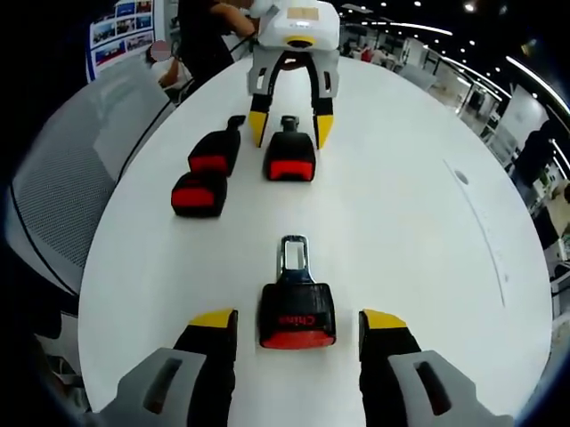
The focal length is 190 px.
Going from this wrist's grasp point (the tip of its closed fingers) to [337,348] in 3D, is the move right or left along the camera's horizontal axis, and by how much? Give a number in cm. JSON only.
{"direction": "right", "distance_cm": 3.2}

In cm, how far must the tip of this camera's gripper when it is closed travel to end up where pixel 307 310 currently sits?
1.5

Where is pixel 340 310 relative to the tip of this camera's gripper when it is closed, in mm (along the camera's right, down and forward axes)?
(35, 9, 9)

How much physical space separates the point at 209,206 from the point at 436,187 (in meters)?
0.307

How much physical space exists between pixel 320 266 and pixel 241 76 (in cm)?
62.3

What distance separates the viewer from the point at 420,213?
0.193 meters

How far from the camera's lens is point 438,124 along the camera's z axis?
406mm

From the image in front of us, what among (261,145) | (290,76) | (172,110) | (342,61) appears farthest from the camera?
(342,61)

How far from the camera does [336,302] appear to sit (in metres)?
0.137

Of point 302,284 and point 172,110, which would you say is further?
point 172,110

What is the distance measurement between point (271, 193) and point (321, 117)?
4.40 inches

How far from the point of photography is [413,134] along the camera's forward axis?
12.23 inches

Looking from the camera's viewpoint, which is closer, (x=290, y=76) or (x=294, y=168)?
(x=294, y=168)

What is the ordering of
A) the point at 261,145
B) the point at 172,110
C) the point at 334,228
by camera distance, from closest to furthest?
the point at 334,228 → the point at 261,145 → the point at 172,110

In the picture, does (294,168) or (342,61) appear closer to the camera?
(294,168)

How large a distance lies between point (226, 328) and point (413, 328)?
155 mm

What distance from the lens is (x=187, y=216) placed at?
6.79 inches

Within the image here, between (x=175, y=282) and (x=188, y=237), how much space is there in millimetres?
46

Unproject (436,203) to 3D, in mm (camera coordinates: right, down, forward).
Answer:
(203, -24, 205)

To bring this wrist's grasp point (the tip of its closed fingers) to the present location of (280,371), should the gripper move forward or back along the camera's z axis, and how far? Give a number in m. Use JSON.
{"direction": "back", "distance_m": 0.020}

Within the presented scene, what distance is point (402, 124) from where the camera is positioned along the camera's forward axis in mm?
329

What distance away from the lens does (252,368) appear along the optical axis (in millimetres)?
106

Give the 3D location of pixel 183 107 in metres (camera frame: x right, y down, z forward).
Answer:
(-0.257, -0.271, 0.336)

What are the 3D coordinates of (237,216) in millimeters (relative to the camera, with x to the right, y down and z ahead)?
(-51, -4, 176)

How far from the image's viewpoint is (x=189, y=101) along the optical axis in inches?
13.95

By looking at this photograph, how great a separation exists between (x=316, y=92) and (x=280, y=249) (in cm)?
18.2

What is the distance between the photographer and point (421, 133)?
323 mm
